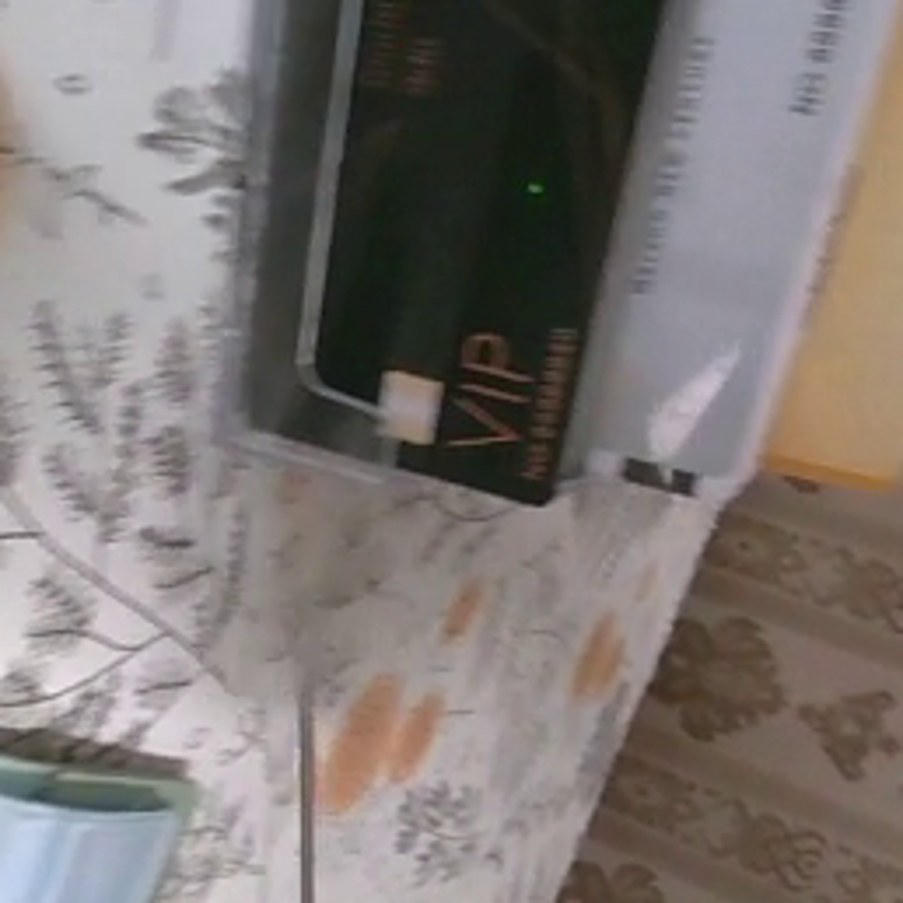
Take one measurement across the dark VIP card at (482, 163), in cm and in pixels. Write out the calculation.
True span ~ 5.1 cm
Opposite edges: (276, 116), (617, 194)
Apparent span = sqrt((617 - 276)**2 + (194 - 116)**2) = 350 px
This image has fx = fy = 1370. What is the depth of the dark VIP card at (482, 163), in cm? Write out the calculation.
Depth = focal length * true span / apparent span = 1370 * 5.1 / 350 = 20.0 cm
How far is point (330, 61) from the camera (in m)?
0.196
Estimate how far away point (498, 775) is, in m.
0.480
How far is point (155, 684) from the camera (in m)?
0.246
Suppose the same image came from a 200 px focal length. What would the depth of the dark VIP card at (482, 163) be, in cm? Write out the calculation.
Depth = focal length * true span / apparent span = 200 * 5.1 / 350 = 2.9 cm
